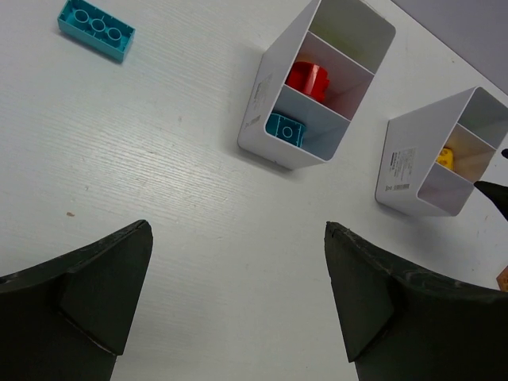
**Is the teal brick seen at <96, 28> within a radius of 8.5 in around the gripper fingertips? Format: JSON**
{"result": false}

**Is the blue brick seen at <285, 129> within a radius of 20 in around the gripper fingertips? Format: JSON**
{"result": true}

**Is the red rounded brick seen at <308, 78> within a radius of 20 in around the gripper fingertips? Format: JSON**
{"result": true}

